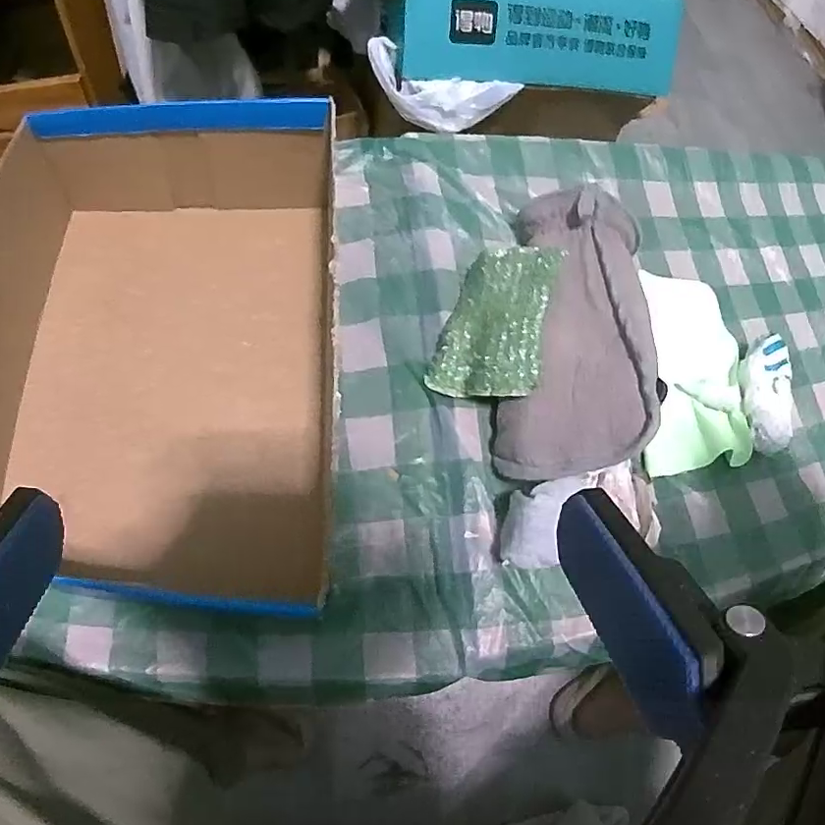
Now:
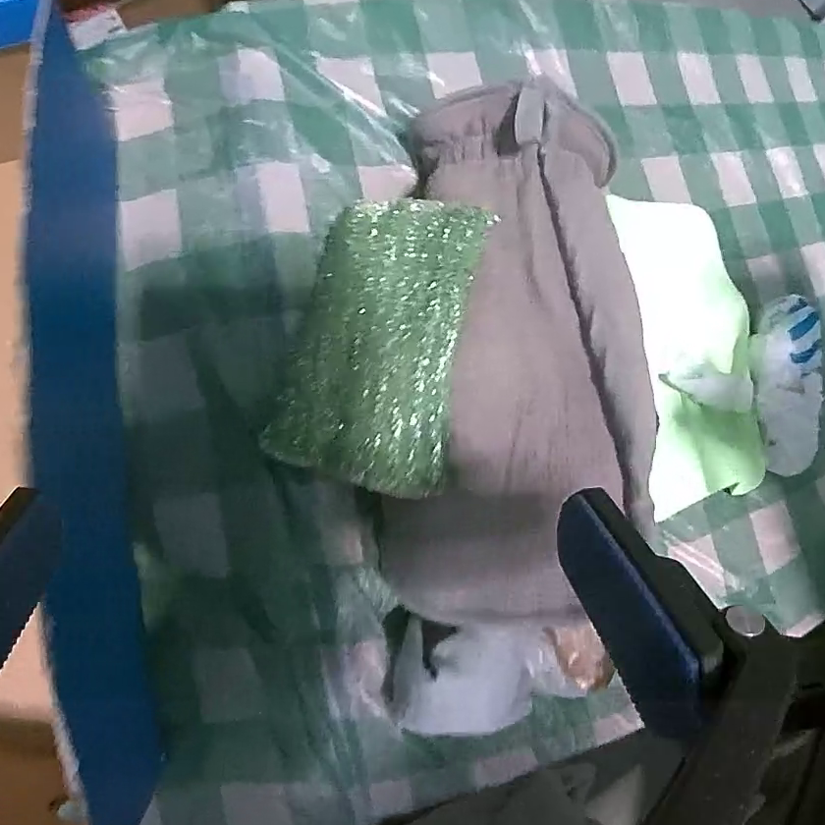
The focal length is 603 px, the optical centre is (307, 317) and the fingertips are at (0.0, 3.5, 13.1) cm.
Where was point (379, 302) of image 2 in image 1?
[501, 297]
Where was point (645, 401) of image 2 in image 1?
[653, 359]
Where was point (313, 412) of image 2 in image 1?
[459, 360]
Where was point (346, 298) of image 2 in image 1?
[481, 297]
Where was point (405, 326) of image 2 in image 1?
[516, 306]
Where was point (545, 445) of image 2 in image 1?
[595, 378]
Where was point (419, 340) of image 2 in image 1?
[523, 313]
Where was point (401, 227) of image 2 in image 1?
[513, 260]
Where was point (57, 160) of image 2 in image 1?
[331, 208]
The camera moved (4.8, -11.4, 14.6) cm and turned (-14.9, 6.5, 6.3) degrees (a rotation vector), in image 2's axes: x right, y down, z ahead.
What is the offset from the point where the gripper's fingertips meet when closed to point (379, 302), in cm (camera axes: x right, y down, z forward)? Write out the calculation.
Same point in image 1: (501, 297)
Lens distortion: small
With the camera's turn undone = (501, 297) rotated by (14.9, -6.5, -6.3) degrees = (423, 120)
Parallax in y = 120 - 302 = -182 px
Pixels from centre = 120 - 317 = -197 px
Depth = (focal length * move down - pixels from centre * move ahead) / parallax = (603 * (-11.4) - (-197) * 14.6) / (-182) = (-6874.2 - (-2876.2)) / (-182) = -3998 / (-182) = 22.0 cm
Right of the camera = (x - centre x) * depth / focal length = (379 - 307) * 22.0 / 603 = 2.6 cm
Down from the camera = (y - centre y) * depth / focal length = (302 - 317) * 22.0 / 603 = -0.5 cm
From the fingertips = (right, down, depth) - fingertips = (2.6, -0.5, 22.0) - (0.0, 3.5, 13.1) = (2.6, -4.0, 8.9) cm
Would the fingertips close on that exact spot? no
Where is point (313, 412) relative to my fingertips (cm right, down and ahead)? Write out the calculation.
Same point in image 1: (459, 360)
Lens distortion: small
With the camera's turn undone = (459, 360) rotated by (14.9, -6.5, -6.3) degrees = (385, 189)
Parallax in y = 189 - 412 = -223 px
Pixels from centre = 189 - 317 = -128 px
Depth = (focal length * move down - pixels from centre * move ahead) / parallax = (603 * (-11.4) - (-128) * 14.6) / (-223) = (-6874.2 - (-1868.8)) / (-223) = -5005.4 / (-223) = 22.4 cm
Right of the camera = (x - centre x) * depth / focal length = (313 - 307) * 22.4 / 603 = 0.2 cm
Down from the camera = (y - centre y) * depth / focal length = (412 - 317) * 22.4 / 603 = 3.5 cm
From the fingertips = (right, down, depth) - fingertips = (0.2, 3.5, 22.4) - (0.0, 3.5, 13.1) = (0.2, 0.0, 9.3) cm
Would the fingertips close on that exact spot? no
